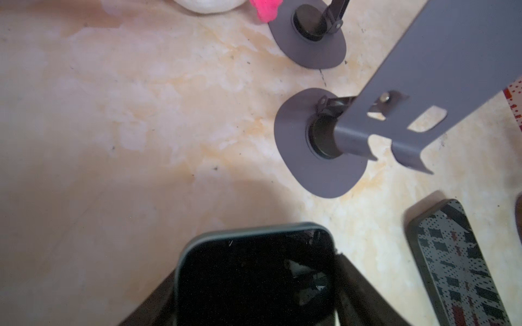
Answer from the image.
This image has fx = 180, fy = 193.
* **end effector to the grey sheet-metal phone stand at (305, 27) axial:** 13.1cm.
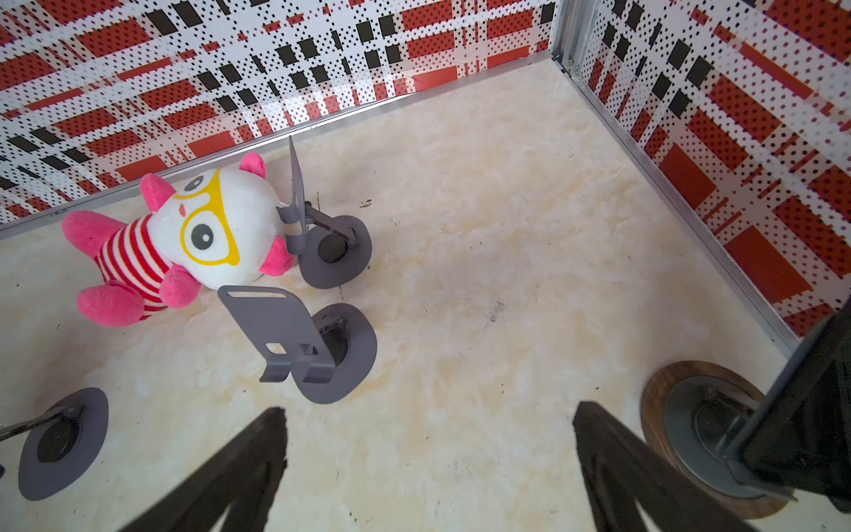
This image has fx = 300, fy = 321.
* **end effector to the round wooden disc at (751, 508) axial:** 4.2cm.
